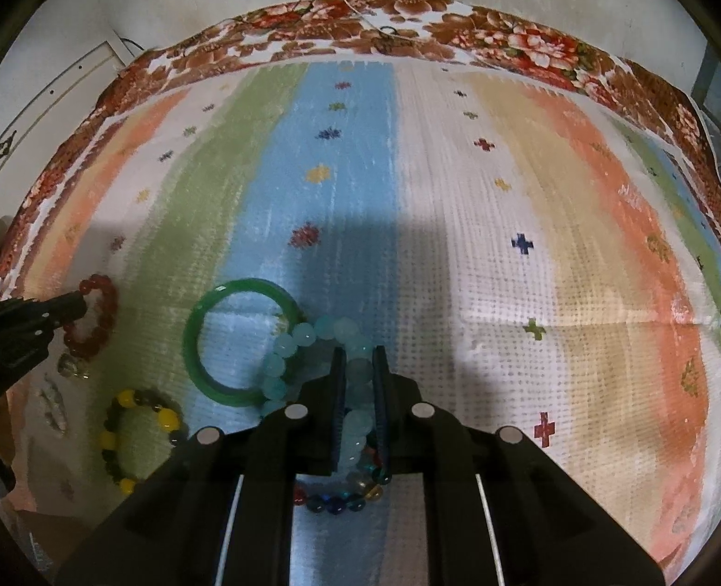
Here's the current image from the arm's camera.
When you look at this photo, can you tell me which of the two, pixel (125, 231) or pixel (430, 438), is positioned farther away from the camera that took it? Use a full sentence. Between pixel (125, 231) and pixel (430, 438), the one lying at greater depth is pixel (125, 231).
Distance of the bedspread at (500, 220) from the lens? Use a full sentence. The camera depth at the bedspread at (500, 220) is 17.6 cm.
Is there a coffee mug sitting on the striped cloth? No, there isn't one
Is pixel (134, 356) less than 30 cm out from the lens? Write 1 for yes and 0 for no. 1
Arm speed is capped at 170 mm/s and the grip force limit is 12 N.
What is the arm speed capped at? 170 mm/s
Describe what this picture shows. A black gripper reaches over several bracelets, including beaded ones and a green ring-shaped one, lying on a striped cloth with a floral fabric beyond it.
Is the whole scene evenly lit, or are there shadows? There are shadows in the lower part
